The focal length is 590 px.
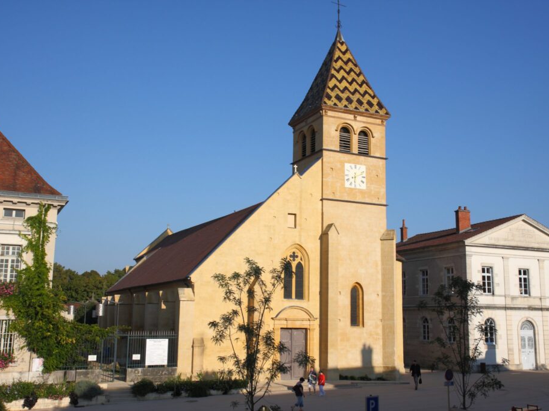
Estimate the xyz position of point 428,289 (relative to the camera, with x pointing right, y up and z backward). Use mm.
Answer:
(11775, -6463, -45374)

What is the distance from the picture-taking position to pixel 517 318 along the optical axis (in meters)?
42.4

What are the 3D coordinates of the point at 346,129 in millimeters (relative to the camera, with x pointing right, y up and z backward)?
(4395, 4652, -36349)

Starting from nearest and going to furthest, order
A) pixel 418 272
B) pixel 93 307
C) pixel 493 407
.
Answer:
pixel 493 407 → pixel 418 272 → pixel 93 307

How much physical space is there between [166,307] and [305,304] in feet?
26.8

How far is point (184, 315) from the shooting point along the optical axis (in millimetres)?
29157

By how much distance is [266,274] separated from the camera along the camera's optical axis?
106ft

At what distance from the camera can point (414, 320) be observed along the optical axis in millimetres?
46073

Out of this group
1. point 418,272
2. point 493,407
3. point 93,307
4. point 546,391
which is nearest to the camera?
point 493,407

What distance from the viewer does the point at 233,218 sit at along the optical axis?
1526 inches

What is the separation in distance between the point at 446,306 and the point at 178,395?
1269 cm

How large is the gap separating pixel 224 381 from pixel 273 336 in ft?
14.0

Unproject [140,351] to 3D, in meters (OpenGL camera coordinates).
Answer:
(-6.92, -7.54, -30.69)

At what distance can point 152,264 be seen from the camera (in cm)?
4419

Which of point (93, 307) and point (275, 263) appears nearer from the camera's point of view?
point (275, 263)

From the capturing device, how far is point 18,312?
25779 millimetres

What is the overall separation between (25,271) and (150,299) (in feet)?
42.7

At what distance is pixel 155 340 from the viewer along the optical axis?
93.5 feet

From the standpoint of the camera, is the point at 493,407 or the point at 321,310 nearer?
the point at 493,407

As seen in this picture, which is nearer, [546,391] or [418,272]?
[546,391]

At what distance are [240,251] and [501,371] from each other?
842 inches

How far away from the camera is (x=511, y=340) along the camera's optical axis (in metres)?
41.7

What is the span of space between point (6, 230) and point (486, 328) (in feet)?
67.3
